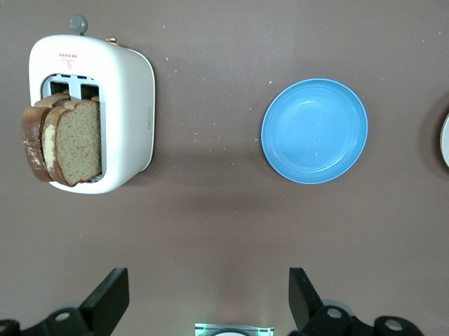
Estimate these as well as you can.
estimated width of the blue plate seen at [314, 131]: 19.9 centimeters
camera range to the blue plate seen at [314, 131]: 52.2 centimeters
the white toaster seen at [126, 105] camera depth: 38.5 centimeters
